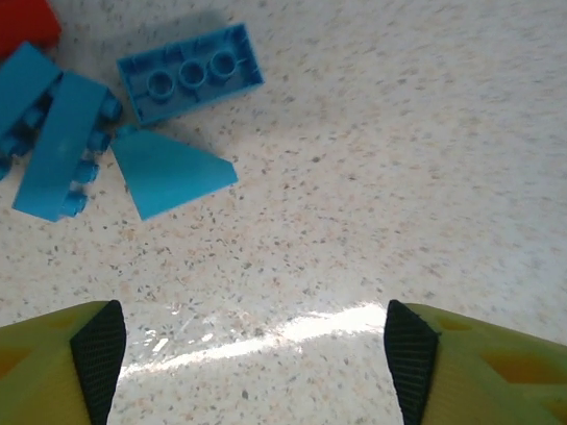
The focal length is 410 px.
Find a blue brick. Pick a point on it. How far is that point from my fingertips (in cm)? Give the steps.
Where the fingertips would meet: at (254, 323), depth ≈ 9.3 cm
Blue brick: at (176, 78), depth ≈ 19.6 cm
Forward = object depth − fingertip depth = 19.6 − 9.3 = 10.3 cm
Right of the fingertips ≈ -3.6 cm
Down from the fingertips ≈ -8.0 cm
Straight-line distance = √(forward² + right² + down²) = √(10.3² + (-3.6)² + (-8.0)²) = 13.5 cm
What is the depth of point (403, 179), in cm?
24.1
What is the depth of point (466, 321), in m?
0.078
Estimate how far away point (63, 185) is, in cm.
17.5
